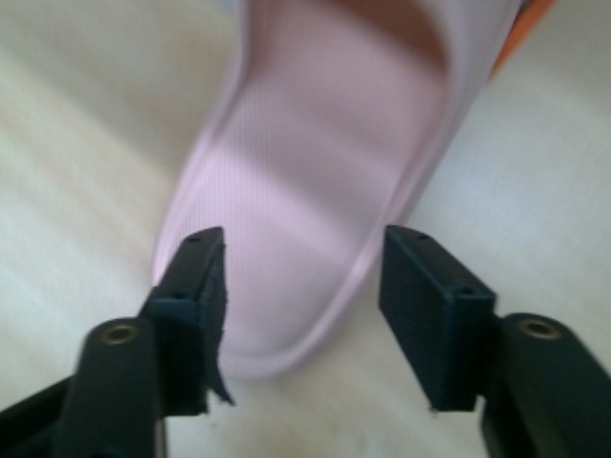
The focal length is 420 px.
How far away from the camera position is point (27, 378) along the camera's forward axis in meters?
0.175

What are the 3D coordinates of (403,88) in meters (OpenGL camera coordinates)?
(0.047, 0.068, -0.205)

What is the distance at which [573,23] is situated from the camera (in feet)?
0.716

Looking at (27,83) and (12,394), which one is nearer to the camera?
(12,394)

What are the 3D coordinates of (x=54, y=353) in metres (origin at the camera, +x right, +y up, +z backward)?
(-0.113, -0.057, -0.178)

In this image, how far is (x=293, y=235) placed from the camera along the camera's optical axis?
193 millimetres

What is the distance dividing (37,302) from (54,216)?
0.133 feet

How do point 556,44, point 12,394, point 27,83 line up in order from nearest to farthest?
1. point 12,394
2. point 27,83
3. point 556,44

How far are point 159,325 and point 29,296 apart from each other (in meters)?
0.151

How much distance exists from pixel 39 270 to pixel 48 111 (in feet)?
0.256

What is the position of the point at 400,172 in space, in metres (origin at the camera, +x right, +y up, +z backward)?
(0.044, 0.027, -0.201)

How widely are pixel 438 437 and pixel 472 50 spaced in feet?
0.568

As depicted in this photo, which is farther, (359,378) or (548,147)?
(548,147)

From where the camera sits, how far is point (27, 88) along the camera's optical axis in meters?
0.194

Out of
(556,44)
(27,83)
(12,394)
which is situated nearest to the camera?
(12,394)

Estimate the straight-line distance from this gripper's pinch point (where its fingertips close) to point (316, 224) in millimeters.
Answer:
83

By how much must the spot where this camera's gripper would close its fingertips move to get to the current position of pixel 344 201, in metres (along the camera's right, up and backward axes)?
(0.019, 0.019, -0.084)

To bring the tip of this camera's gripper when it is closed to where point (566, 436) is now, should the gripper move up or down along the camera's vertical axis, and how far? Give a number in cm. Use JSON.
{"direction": "down", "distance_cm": 1.8}

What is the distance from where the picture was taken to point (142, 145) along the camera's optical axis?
0.637 feet

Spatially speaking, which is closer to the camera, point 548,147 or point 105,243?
point 105,243

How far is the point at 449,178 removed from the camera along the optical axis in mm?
202

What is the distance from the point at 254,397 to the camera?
0.596 ft

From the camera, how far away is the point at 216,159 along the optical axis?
19.6 centimetres

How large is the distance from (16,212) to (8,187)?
1.3 centimetres

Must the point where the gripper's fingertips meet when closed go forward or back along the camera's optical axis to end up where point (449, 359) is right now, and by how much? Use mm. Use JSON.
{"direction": "back", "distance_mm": 37}

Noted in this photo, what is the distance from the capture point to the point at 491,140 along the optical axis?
0.207 m

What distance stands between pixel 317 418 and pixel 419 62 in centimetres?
17.2
